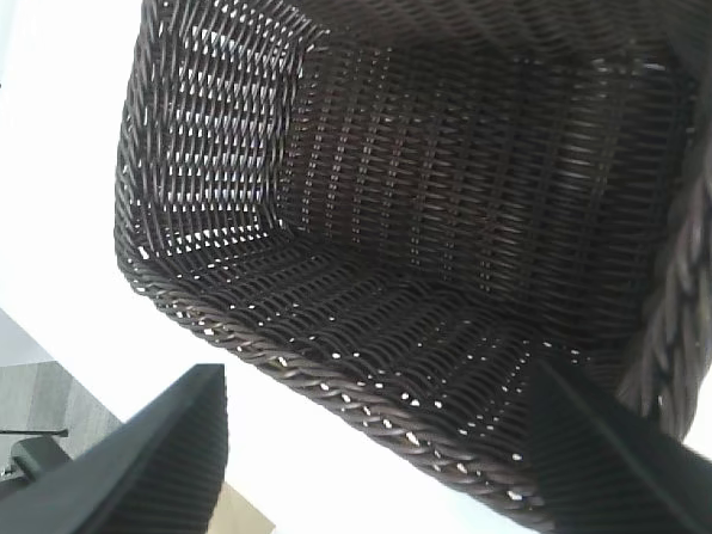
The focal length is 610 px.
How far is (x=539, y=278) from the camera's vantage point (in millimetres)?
290

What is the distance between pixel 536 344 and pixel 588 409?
190 millimetres

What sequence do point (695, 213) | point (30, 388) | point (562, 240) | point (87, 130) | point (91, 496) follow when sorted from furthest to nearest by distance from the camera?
point (30, 388) → point (87, 130) → point (562, 240) → point (695, 213) → point (91, 496)

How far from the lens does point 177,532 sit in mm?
96

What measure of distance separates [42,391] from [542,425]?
87.06 inches

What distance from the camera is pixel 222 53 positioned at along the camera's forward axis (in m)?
0.359

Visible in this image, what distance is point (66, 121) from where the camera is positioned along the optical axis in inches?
22.46

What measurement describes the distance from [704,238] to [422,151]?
0.191 meters

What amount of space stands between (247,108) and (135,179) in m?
0.082

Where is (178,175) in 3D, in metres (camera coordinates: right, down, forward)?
(-0.104, -0.054, 0.361)

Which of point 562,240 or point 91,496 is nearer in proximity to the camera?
point 91,496

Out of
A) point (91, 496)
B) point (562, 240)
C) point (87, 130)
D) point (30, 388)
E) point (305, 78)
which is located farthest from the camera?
point (30, 388)

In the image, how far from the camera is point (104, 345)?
0.507 metres

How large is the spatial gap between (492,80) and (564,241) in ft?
0.305

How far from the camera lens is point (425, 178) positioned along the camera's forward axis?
1.094 ft

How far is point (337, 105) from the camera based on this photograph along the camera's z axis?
14.67 inches

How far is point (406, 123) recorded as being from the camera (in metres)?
0.342

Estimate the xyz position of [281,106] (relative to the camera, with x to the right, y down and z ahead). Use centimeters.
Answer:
(-4.8, -10.3, 39.0)

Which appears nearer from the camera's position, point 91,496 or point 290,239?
point 91,496

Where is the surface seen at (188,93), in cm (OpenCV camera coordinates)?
(-9.7, -10.0, 35.4)

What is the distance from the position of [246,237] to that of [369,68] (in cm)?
12.7

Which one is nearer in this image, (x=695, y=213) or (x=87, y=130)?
(x=695, y=213)

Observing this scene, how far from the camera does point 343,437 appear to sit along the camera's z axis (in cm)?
36.1
